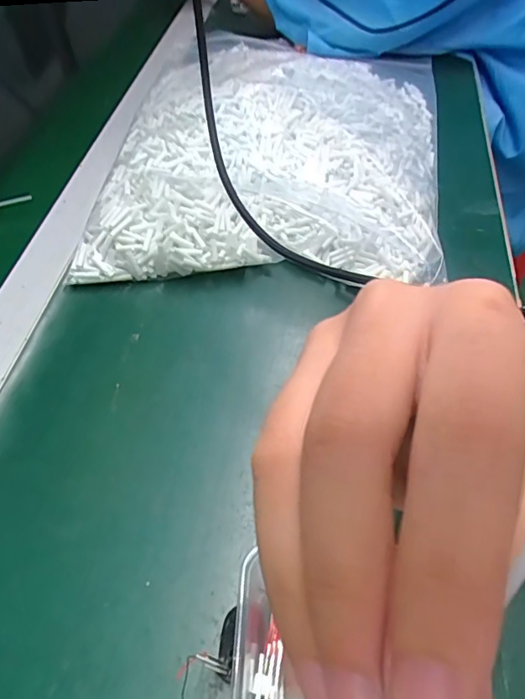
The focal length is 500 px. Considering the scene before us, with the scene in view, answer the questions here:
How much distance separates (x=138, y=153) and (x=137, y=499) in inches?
12.78

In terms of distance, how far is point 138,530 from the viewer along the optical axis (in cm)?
31.6

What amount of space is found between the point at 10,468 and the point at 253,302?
225 mm

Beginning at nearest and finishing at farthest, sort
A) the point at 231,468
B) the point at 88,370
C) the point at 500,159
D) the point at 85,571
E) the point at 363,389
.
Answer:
the point at 363,389 → the point at 85,571 → the point at 231,468 → the point at 88,370 → the point at 500,159

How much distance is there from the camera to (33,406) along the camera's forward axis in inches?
14.71

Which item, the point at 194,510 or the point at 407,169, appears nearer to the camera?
the point at 194,510

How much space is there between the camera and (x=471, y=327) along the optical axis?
0.099m

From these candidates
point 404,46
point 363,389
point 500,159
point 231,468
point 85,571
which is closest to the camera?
point 363,389

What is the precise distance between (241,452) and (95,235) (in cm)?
23.3

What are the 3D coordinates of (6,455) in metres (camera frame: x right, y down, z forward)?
(-0.178, 0.074, 0.348)

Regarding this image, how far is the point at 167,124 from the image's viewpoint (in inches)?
20.43

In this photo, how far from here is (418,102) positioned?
0.597m

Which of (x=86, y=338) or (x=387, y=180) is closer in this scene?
(x=86, y=338)

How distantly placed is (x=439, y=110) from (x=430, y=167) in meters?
0.113

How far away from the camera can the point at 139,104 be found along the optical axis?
576mm

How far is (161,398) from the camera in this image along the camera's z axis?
0.374 metres

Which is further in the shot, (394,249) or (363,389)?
(394,249)

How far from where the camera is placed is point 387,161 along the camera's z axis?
0.479 meters

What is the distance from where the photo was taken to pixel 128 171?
46.3 centimetres

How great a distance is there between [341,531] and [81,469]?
301mm

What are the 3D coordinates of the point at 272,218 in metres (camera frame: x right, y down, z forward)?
(0.009, -0.121, 0.462)

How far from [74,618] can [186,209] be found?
1.064ft

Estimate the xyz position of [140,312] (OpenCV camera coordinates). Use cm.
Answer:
(-10.4, -3.2, 42.8)
